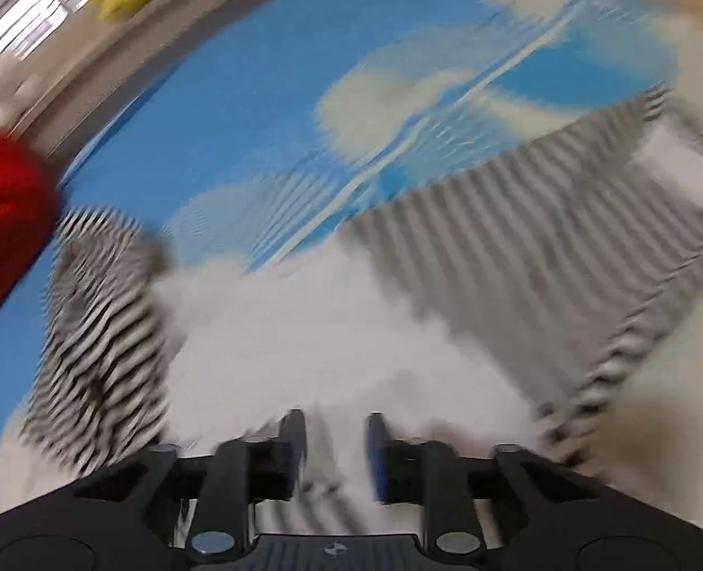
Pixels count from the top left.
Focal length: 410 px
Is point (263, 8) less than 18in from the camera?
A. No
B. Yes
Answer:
A. No
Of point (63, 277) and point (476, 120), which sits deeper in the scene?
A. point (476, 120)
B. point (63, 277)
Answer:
B. point (63, 277)
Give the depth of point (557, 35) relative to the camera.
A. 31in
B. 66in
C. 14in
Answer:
C. 14in
